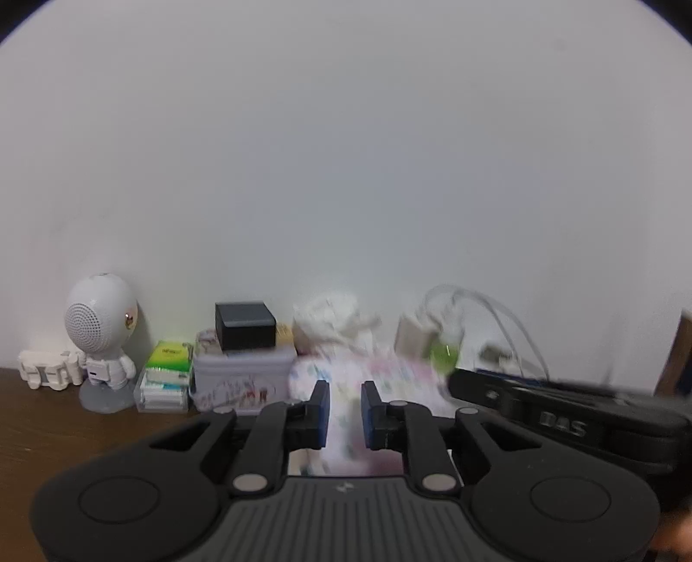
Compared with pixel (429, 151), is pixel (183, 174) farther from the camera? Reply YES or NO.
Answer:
NO.
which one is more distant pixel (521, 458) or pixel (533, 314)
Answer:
Pixel (533, 314).
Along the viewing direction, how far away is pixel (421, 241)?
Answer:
Approx. 367mm.
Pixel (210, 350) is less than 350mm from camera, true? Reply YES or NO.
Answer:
YES.
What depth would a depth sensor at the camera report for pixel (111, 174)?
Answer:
Approx. 236mm.
